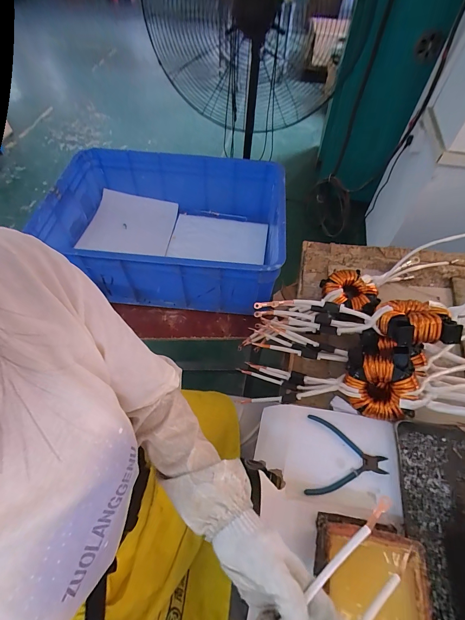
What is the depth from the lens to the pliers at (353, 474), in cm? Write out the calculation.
Opposite edges: (307, 415), (388, 473)
Real size across the line of sight ≈ 17.2 cm
Apparent size = √((388 − 307)² + (473 − 415)²) = 100 px
Focal length ≈ 310 px
Distance = focal length × real size / apparent size = 310 × 17.2 / 100 = 53.3 cm
